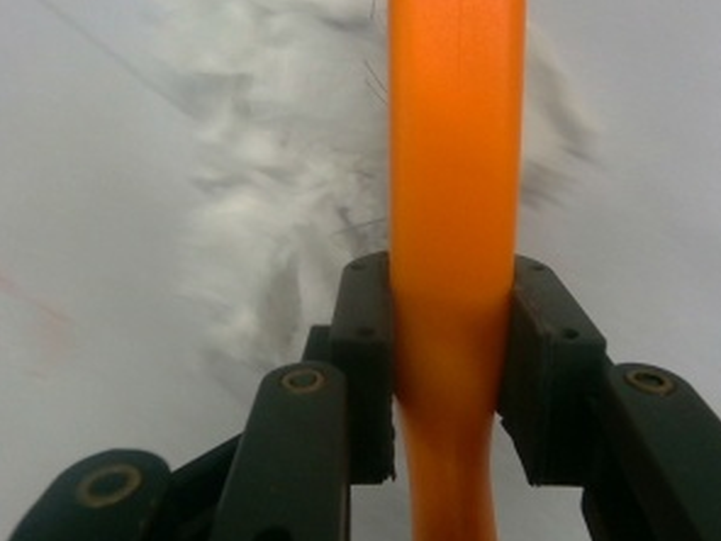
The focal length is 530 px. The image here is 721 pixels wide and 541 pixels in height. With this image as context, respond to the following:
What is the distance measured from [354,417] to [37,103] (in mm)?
201

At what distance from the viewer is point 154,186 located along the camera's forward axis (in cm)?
19.4

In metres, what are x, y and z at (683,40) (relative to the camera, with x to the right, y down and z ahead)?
(0.100, -0.071, 0.155)

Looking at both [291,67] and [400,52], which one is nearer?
[400,52]

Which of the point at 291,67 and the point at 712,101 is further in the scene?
the point at 291,67

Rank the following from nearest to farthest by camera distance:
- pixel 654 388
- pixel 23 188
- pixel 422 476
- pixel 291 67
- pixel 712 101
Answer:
pixel 654 388 → pixel 422 476 → pixel 712 101 → pixel 291 67 → pixel 23 188

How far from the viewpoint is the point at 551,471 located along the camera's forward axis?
7.7 centimetres

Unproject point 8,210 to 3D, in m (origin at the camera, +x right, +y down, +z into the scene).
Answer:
(-0.133, -0.023, 0.208)

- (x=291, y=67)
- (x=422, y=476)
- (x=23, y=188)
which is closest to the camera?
(x=422, y=476)

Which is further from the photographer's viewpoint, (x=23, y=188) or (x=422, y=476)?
(x=23, y=188)

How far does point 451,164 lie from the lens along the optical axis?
82 mm

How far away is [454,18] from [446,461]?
0.239 ft

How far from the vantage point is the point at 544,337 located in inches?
2.92

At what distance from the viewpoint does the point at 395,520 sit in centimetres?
16.0

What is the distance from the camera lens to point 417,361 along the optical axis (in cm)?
9.0

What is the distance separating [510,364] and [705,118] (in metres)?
0.118

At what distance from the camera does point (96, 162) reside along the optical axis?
0.202m

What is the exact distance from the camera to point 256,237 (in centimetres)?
18.2

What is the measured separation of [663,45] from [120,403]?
0.695 feet

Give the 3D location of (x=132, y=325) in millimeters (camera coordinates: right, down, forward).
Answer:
(-78, 19, 189)

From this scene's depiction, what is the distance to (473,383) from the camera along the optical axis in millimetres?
90

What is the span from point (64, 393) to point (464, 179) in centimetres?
17.2

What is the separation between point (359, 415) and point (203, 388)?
115 millimetres
